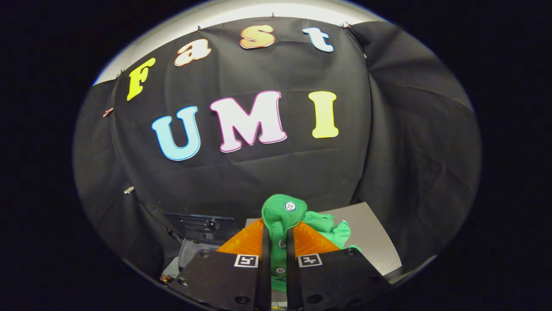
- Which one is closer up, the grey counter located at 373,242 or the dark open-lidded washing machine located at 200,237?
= grey counter
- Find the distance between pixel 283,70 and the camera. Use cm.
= 58.1
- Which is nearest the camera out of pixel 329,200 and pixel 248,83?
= pixel 248,83
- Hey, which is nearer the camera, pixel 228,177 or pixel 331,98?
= pixel 331,98
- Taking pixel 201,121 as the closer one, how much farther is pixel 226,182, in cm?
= 15.9
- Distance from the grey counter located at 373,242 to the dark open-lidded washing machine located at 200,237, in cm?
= 63.5
